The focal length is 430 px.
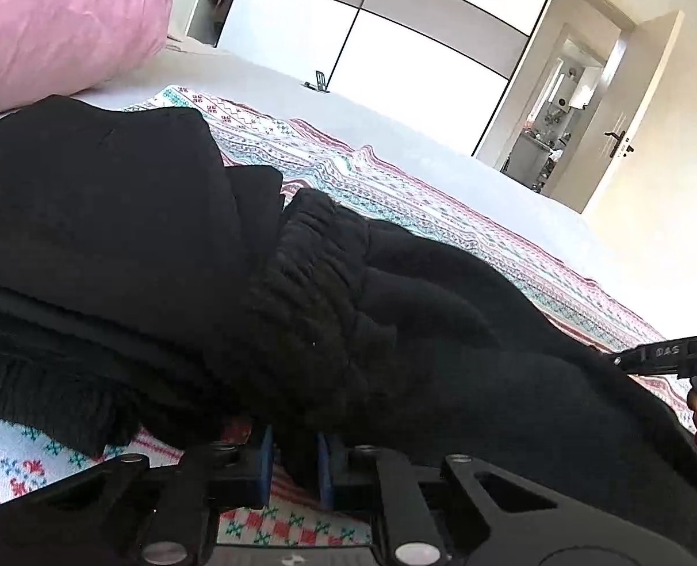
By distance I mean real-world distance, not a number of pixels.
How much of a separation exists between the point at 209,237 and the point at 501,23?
2.266m

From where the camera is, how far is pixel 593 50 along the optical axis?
3.125 m

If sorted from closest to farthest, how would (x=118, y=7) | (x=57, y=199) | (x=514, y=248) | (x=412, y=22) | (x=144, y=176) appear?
1. (x=57, y=199)
2. (x=144, y=176)
3. (x=118, y=7)
4. (x=514, y=248)
5. (x=412, y=22)

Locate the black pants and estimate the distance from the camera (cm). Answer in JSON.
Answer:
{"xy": [74, 236], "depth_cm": 20.1}

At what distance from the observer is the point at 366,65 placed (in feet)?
6.706

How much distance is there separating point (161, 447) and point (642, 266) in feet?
7.479

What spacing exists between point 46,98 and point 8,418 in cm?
35.4

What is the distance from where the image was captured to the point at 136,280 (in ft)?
0.627

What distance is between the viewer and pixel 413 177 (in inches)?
30.47

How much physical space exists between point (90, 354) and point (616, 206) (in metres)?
2.434

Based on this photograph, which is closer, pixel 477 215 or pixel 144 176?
pixel 144 176

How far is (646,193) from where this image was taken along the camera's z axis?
1.823 m

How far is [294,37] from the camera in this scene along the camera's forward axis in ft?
6.575

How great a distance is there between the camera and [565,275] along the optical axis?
2.400 ft

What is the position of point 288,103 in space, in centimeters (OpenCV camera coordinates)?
(-13.0, -43.2, 96.3)

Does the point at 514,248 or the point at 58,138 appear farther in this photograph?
the point at 514,248

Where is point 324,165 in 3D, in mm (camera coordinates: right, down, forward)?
(-29, -157, 561)

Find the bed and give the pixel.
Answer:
(403, 140)

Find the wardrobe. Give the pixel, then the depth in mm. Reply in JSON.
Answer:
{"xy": [379, 34], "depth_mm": 1958}

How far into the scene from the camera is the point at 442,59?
198.7cm
